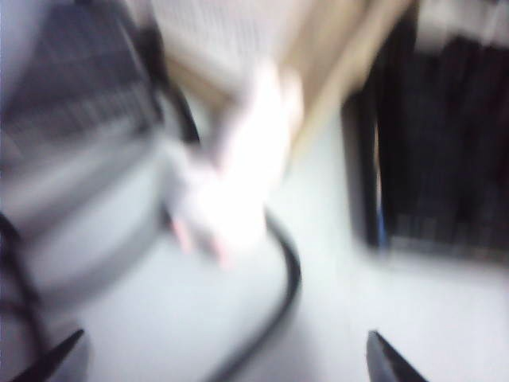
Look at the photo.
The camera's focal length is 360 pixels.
> distance gripper fingertips→the rabbit at pixel column 238, row 184?
[A] 1.8 cm
[B] 5.5 cm
[C] 3.2 cm
[D] 9.6 cm
B
